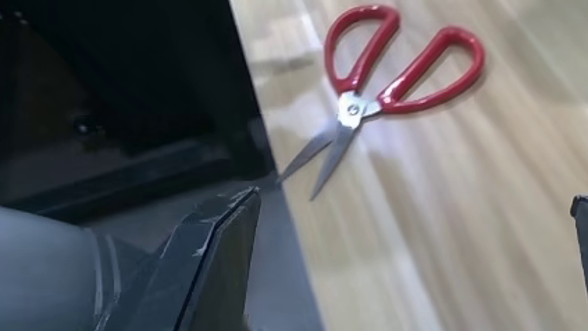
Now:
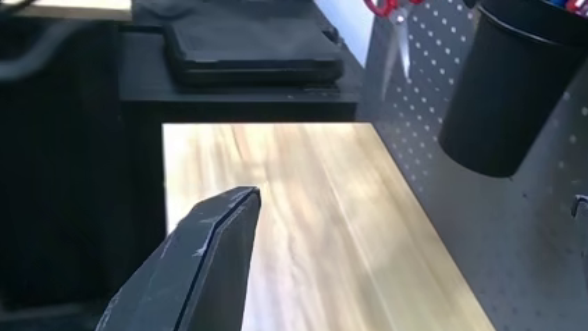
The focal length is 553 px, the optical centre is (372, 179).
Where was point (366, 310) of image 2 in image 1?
[523, 70]
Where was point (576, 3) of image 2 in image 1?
out of view
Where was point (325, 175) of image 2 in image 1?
out of view
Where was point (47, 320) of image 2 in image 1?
[164, 159]
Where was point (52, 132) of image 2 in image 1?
out of view
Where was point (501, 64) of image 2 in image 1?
out of view
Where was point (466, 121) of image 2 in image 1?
out of view
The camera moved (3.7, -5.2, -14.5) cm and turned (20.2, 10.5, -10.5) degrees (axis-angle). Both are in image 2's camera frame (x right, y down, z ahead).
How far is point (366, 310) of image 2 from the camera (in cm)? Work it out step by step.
Match in image 1: (523, 70)
Lens distortion: small
Corrected for the turn = (523, 70) rotated by (-20.2, -10.5, 10.5) degrees = (417, 286)
Shift in x = 417 - 366 = 51 px
Pixels from centre = 417 - 372 = 45 px
Depth = (focal length * move right - pixels from centre * move ahead) / shift = (553 * 3.7 - 45 * (-14.5)) / 51 = (2046.1 - (-652.5)) / 51 = 2698.6 / 51 = 52.9 cm
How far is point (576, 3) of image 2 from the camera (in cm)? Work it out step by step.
Match in image 1: out of view, so can't triangulate
Depth ~ 34.6 cm
